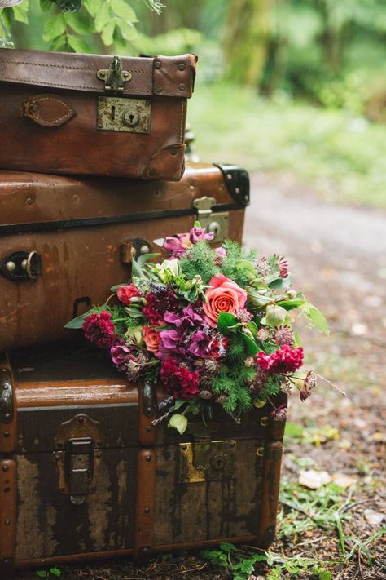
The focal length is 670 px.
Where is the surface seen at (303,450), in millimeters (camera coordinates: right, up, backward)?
(501, -729, -3055)

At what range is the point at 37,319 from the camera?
226 cm

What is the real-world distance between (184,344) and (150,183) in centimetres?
68

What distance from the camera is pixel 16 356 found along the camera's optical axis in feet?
7.36

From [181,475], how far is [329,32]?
14.7 meters

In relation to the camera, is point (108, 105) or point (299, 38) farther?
point (299, 38)

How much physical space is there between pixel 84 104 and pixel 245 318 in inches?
35.6

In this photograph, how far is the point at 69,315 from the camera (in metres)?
2.34

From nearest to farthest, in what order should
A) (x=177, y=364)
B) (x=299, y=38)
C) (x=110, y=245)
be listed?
(x=177, y=364), (x=110, y=245), (x=299, y=38)

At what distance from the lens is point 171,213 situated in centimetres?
251

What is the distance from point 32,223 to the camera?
7.16 feet

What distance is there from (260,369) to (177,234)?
0.68 meters

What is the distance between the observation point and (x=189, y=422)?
210 centimetres

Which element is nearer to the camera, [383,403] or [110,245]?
[110,245]

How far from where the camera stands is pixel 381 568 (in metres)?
2.25

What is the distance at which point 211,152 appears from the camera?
9062 mm

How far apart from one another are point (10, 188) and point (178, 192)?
0.65m

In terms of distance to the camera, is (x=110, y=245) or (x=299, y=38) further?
(x=299, y=38)

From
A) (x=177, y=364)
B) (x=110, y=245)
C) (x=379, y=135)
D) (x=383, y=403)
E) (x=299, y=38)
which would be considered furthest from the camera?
(x=299, y=38)

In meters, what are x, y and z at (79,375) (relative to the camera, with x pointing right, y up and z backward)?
(-0.36, -0.27, -2.11)

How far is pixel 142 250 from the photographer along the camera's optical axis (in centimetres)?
245

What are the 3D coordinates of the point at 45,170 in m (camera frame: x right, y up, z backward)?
(-0.50, 0.40, -2.28)

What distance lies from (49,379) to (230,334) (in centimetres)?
57
